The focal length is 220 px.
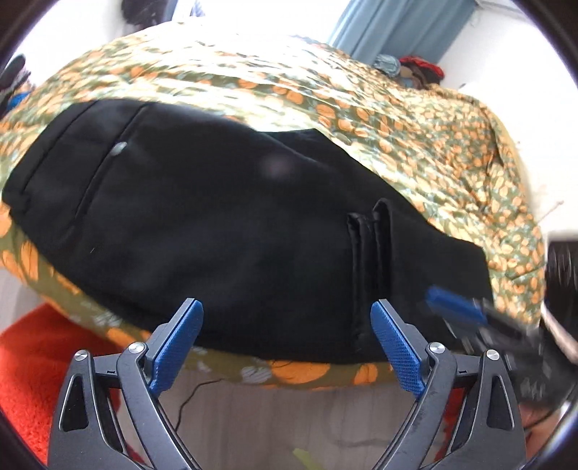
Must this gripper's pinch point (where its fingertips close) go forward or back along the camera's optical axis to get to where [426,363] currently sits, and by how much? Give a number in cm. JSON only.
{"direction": "back", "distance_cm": 7.1}

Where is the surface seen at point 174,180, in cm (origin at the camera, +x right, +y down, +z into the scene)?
(-8.4, -4.4, 14.9)

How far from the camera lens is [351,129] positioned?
1.323 feet

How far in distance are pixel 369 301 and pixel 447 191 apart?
0.491 metres

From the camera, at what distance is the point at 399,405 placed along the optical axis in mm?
584

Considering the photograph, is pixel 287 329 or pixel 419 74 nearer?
pixel 287 329

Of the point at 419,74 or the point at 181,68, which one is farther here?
the point at 419,74

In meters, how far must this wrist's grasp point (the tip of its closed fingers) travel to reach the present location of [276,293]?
0.021

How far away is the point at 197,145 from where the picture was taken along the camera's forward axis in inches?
6.45

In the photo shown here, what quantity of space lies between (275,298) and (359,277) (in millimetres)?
81

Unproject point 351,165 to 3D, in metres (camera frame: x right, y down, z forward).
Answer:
(0.078, -0.087, 0.250)

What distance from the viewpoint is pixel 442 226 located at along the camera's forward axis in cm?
32.6

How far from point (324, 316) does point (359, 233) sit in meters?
0.088

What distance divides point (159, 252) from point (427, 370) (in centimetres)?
15.9

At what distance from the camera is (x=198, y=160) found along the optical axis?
0.162 metres

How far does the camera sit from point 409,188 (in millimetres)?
347

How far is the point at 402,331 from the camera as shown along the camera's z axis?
7.8 cm

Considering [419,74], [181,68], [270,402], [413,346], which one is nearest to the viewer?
[413,346]

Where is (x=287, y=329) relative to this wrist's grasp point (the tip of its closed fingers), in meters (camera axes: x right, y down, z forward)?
(0.001, 0.028, 0.014)

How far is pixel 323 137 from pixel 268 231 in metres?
0.158

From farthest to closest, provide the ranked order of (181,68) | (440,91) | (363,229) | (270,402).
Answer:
(440,91) → (270,402) → (181,68) → (363,229)

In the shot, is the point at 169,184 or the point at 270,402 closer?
the point at 169,184

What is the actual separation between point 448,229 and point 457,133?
81.6cm

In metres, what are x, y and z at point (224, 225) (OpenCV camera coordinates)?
(-0.045, -0.009, 0.156)

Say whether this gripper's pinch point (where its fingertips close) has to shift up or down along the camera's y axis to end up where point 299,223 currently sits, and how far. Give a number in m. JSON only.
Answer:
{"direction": "up", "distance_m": 0.047}

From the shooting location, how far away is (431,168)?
1.628 ft

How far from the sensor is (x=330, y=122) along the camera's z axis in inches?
15.12
